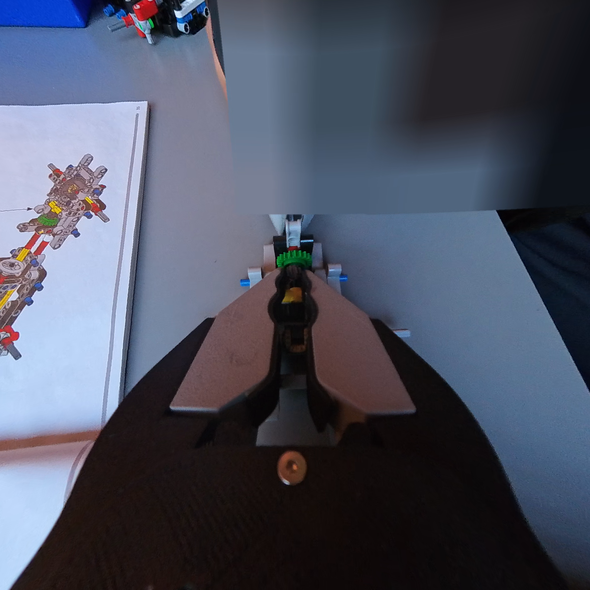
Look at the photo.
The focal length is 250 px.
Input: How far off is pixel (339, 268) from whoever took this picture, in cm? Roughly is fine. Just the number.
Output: 16
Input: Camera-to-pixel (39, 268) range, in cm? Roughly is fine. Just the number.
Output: 16
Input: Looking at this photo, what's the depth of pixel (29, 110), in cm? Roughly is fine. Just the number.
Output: 21
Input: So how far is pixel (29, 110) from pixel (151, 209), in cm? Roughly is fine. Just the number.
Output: 14
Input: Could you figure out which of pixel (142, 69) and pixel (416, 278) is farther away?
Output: pixel (142, 69)
